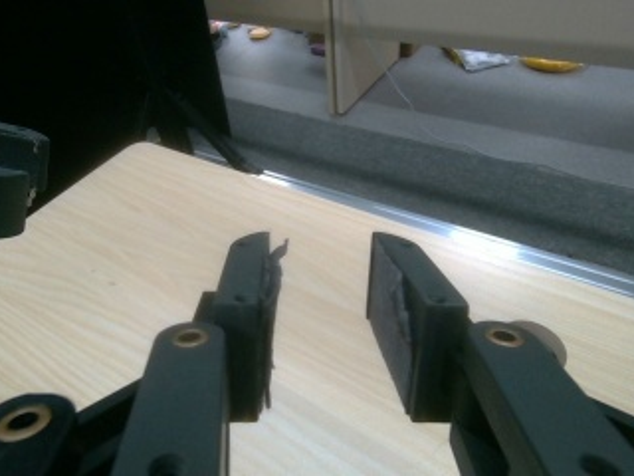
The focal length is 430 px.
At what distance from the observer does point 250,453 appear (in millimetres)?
300

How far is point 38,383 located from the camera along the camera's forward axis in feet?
1.133

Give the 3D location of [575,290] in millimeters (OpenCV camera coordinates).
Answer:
(215, 44, 377)

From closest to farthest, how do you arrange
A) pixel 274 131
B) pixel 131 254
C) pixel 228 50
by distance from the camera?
pixel 131 254 < pixel 274 131 < pixel 228 50

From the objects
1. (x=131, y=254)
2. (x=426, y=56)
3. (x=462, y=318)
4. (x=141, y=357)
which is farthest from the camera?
(x=426, y=56)

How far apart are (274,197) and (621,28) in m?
1.199

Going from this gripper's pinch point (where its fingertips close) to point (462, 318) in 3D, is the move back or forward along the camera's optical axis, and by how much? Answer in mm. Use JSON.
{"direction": "back", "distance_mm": 37}

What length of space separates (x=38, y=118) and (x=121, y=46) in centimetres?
34.8

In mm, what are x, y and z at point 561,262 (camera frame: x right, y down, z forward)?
(639, 65, 1185)

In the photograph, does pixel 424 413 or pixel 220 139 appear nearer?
pixel 424 413

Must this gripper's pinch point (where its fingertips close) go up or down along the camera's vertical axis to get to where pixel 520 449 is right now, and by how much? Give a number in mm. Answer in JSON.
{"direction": "down", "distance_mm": 18}

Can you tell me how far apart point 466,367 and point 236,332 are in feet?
0.126

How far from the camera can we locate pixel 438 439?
30.0 centimetres

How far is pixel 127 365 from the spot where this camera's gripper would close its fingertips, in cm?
30.6

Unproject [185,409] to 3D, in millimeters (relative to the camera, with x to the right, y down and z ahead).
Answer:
(-16, 21, 52)

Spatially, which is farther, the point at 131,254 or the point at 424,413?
the point at 131,254

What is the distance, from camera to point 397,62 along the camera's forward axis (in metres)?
2.061

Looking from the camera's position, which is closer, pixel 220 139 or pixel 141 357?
pixel 141 357

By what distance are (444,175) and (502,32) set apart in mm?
447

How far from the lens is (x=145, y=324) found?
381 millimetres

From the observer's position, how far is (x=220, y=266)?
423mm

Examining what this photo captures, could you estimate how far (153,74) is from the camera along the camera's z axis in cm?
135.8

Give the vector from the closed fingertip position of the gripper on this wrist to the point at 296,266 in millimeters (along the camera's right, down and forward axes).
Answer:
(-20, 21, 304)

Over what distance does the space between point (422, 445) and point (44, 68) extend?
4.199ft

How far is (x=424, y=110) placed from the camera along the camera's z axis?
1.754 metres

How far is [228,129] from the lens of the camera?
57.54 inches

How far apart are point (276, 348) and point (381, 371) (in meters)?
0.086
